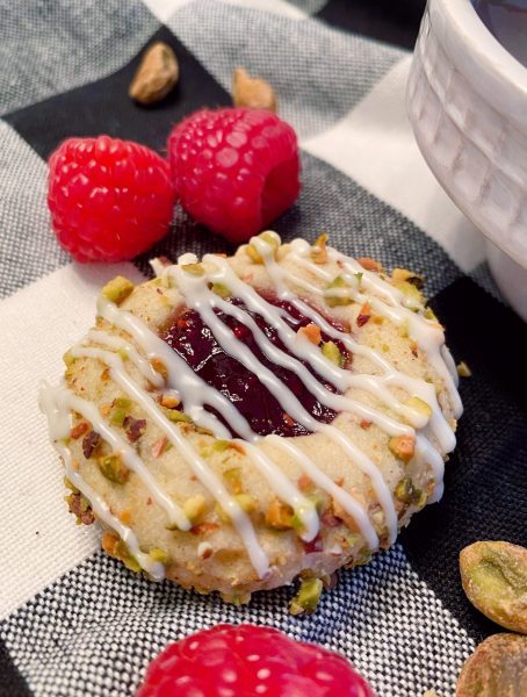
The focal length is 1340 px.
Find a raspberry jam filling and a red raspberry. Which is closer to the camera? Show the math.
Raspberry jam filling: at (240, 376), depth: about 15.1 cm
Red raspberry: at (251, 667), depth: about 13.0 cm
Compare the depths: 13.0 < 15.1
Answer: red raspberry
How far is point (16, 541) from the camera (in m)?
0.151
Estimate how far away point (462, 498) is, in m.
0.160
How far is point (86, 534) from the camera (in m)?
0.152
